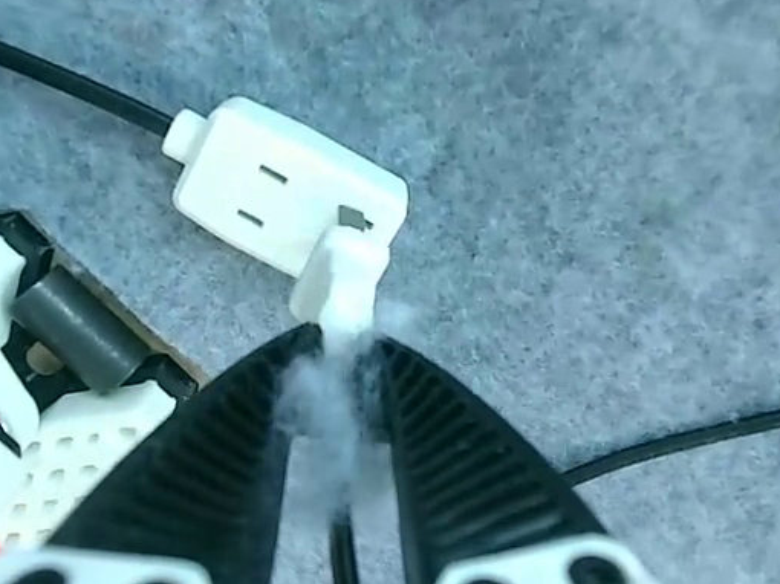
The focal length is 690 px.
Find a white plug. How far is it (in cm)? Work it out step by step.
Pixel: (263, 184)
Opposite edges: (245, 252), (311, 129)
Size in pixels = √((311 - 245)² + (252 - 129)²) = 140 px
True size ≈ 3.2 cm
Distance from the camera = focal length × true size / size in pixels = 690 × 3.2 / 140 = 15.8 cm
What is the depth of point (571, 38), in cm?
15.6
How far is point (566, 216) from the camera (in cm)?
17.1
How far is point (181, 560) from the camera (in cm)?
7.9
